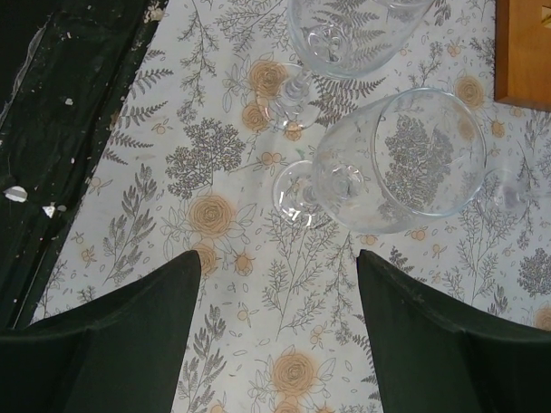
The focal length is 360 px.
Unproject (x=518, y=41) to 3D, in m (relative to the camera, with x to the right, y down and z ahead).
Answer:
(0.282, -0.191, 0.407)

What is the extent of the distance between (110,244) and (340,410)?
272 mm

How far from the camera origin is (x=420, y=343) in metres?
0.082

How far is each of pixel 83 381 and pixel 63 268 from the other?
28.2 cm

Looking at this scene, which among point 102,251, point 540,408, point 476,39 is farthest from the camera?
point 476,39

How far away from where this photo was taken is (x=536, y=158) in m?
0.425

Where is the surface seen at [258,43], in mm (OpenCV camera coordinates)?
(-17, -162, 357)

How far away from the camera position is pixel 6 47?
0.306 m

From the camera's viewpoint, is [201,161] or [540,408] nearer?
[540,408]

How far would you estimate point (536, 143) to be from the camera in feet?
1.400

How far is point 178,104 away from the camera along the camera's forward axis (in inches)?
13.19

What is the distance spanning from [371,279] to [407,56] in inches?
13.71

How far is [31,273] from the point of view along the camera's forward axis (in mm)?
298

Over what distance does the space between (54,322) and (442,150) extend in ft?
0.555

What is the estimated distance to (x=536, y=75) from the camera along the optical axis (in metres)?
0.408

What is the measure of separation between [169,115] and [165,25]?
0.282ft

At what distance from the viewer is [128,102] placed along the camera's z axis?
325 mm

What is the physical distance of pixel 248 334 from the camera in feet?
1.093

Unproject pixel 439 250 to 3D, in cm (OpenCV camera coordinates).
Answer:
(18.1, 4.8, 38.5)

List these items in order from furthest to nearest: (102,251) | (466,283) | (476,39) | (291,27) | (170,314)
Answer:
(476,39) > (466,283) > (291,27) > (102,251) > (170,314)

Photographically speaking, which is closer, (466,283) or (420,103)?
(420,103)

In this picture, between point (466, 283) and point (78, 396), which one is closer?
point (78, 396)

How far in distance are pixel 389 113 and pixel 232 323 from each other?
0.244m
